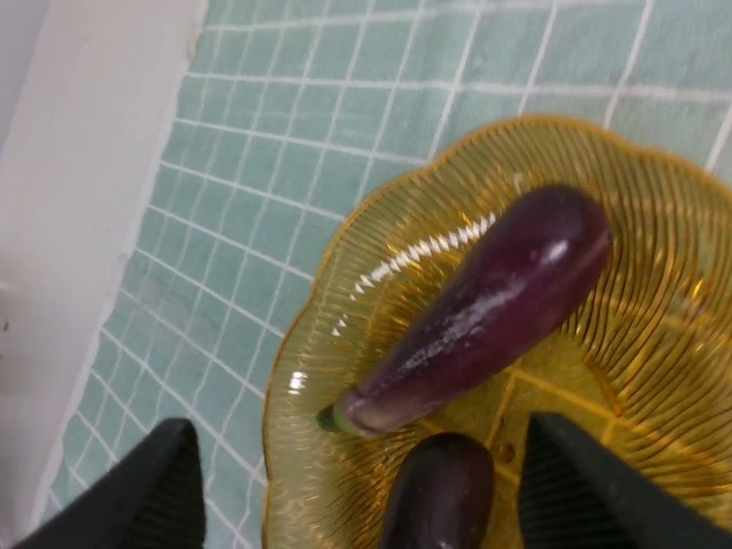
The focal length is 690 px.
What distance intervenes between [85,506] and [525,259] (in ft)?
0.630

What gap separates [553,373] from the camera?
283 mm

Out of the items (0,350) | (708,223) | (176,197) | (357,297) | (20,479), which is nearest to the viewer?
(708,223)

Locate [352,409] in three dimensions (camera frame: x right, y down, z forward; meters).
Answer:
(-0.006, 0.061, 0.313)

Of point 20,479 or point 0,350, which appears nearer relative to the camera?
point 20,479

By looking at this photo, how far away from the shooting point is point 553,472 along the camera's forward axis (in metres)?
0.102

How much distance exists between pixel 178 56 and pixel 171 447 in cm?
60.5

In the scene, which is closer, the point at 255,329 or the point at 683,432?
the point at 683,432

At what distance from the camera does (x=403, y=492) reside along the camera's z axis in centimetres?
28.8

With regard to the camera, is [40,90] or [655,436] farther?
[40,90]

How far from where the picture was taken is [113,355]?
595 millimetres

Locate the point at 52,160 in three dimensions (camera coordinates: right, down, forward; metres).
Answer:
(-0.402, -0.146, 0.876)

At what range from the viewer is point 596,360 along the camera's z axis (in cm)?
27.1

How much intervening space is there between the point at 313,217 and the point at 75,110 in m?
0.553

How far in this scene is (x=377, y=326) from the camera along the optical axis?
34.7cm

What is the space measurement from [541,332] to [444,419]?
0.079m

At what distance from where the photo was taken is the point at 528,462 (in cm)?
11.3

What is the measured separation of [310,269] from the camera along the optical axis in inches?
16.40

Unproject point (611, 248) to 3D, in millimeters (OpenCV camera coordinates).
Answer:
(86, -9, 249)

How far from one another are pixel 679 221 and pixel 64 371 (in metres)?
0.604

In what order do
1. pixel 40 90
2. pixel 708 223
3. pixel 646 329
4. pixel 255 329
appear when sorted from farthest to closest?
pixel 40 90 → pixel 255 329 → pixel 646 329 → pixel 708 223

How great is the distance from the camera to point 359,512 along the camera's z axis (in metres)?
0.340

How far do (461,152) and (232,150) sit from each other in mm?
272
